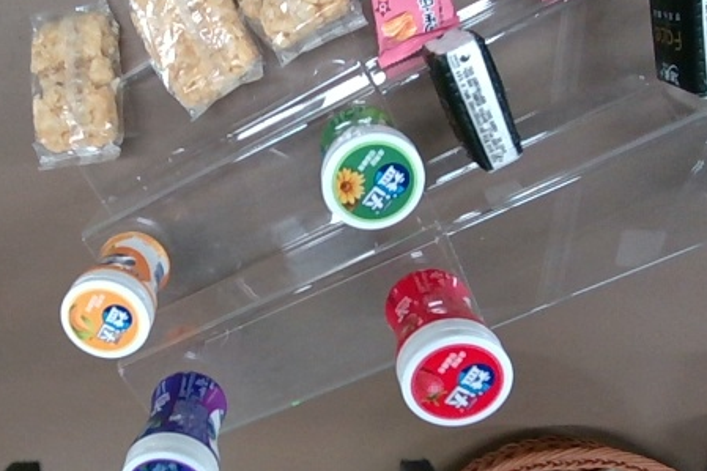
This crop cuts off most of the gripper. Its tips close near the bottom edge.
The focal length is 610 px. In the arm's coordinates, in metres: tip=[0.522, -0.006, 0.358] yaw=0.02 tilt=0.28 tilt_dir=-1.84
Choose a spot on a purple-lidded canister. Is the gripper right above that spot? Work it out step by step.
Purple-lidded canister: at (173, 454)
Going straight down, the gripper lands at: (289, 150)
Error right in the image ≈ -0.053 m
Error up in the image ≈ -0.116 m
Image right, in the arm's axes = (cos(yaw), sin(yaw)) = (cos(0.02), sin(0.02)) = (1.000, 0.020)
Image up, in the arm's axes = (-sin(yaw), cos(yaw)) = (-0.020, 1.000)
Move = error right * image right + error up * image up = -0.053 * (1.000, 0.020) + (-0.116) * (-0.020, 1.000) = (-0.051, -0.117) m
Target = tip + move = (0.522, -0.006) + (-0.051, -0.117) = (0.471, -0.123) m
Length of the move = sqrt((-0.051)^2 + (-0.117)^2) = 0.128 m
Lined up (within 0.02 m)? 0.128 >= 0.02, so no
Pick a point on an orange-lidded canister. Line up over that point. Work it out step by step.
Orange-lidded canister: at (111, 307)
Going straight down, the gripper lands at: (289, 150)
Error right in the image ≈ -0.100 m
Error up in the image ≈ -0.057 m
Image right, in the arm's axes = (cos(yaw), sin(yaw)) = (cos(0.02), sin(0.02)) = (1.000, 0.020)
Image up, in the arm's axes = (-sin(yaw), cos(yaw)) = (-0.020, 1.000)
Move = error right * image right + error up * image up = -0.100 * (1.000, 0.020) + (-0.057) * (-0.020, 1.000) = (-0.099, -0.059) m
Target = tip + move = (0.522, -0.006) + (-0.099, -0.059) = (0.423, -0.065) m
Length of the move = sqrt((-0.099)^2 + (-0.059)^2) = 0.115 m
Lined up before moving (within 0.02 m)? 0.115 >= 0.02, so no
